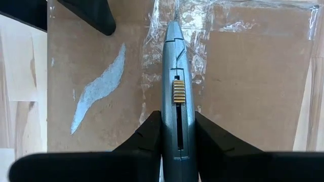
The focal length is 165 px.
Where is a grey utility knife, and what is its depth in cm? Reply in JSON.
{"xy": [176, 96], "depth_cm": 8.3}
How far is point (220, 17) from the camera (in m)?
0.13
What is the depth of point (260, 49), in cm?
13.1
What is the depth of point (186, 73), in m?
0.09
